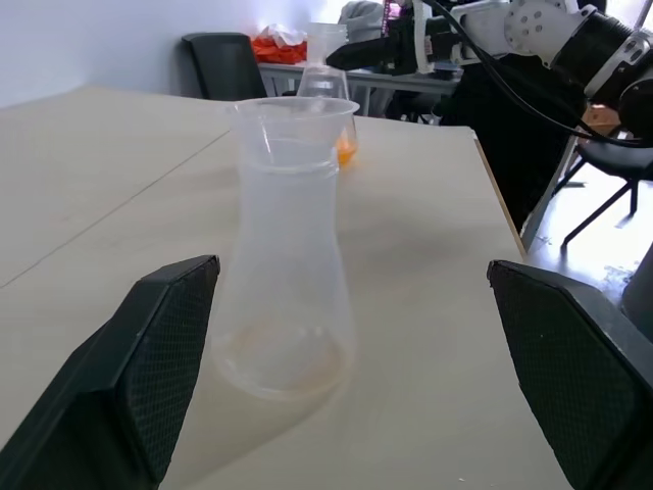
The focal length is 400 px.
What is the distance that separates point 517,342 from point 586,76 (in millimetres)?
348

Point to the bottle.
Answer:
(287, 277)

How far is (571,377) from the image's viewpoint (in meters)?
0.068

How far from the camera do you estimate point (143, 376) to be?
6.2 centimetres

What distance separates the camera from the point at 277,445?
191mm

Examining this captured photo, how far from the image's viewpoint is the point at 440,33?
1.194 feet

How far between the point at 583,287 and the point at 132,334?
0.078m

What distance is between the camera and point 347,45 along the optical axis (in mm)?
386

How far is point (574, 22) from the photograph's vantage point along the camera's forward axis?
32.8 centimetres

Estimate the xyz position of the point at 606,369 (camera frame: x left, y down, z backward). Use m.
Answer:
(-0.043, 0.019, -0.061)

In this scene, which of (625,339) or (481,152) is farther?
(481,152)

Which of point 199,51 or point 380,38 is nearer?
point 380,38

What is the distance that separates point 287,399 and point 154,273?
0.153 meters

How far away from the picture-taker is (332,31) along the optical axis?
38.1cm

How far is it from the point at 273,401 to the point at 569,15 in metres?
0.376

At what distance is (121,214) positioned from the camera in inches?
15.05

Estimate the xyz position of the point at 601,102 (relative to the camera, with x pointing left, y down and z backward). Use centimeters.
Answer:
(-23.6, -12.4, -34.1)

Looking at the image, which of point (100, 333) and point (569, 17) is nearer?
point (100, 333)
